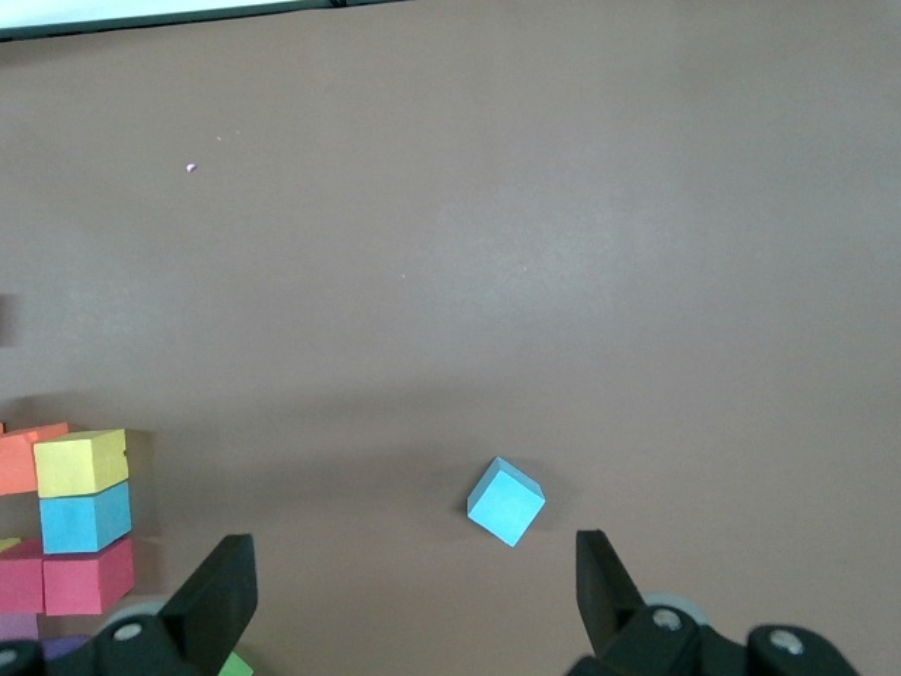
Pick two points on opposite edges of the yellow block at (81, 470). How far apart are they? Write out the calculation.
True size: about 6.6 cm
Edges: (78, 432), (84, 494)
Size in pixels = sqrt((84 - 78)^2 + (494 - 432)^2) = 62 px
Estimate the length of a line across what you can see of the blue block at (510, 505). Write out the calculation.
True size: about 6.7 cm
Edges: (479, 483), (532, 520)
Size in pixels = sqrt((532 - 479)^2 + (520 - 483)^2) = 65 px
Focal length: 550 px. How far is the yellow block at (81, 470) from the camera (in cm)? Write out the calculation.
Distance = focal length * true size / size in pixels = 550 * 6.6 / 62 = 58.5 cm
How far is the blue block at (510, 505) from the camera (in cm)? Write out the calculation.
Distance = focal length * true size / size in pixels = 550 * 6.7 / 65 = 56.7 cm
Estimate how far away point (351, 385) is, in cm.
62.2
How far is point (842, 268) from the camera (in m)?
0.603
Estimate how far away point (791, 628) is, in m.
0.098
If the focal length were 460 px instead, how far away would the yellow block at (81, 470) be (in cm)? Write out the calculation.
Distance = focal length * true size / size in pixels = 460 * 6.6 / 62 = 49.0 cm
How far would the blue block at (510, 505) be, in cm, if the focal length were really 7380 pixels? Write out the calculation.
Distance = focal length * true size / size in pixels = 7380 * 6.7 / 65 = 760.7 cm
